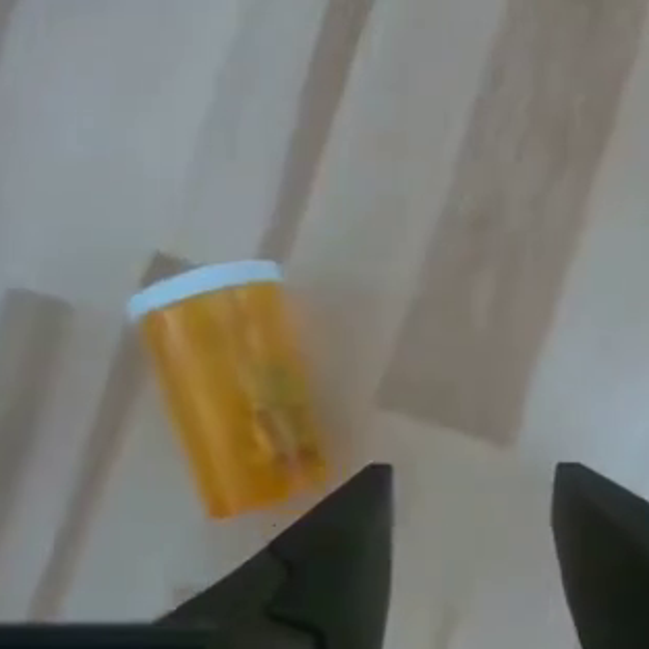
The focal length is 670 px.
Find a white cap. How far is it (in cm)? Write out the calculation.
Position in the image: (216, 276)
Edges: (127, 305), (274, 263)
Size in pixels = √((274 − 127)² + (305 − 263)²) = 153 px
Actual size ≈ 4.2 cm
Distance = focal length × actual size / size in pixels = 670 × 4.2 / 153 = 18.4 cm
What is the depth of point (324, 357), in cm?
22.1
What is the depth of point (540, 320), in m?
0.220
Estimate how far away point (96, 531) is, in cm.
21.9
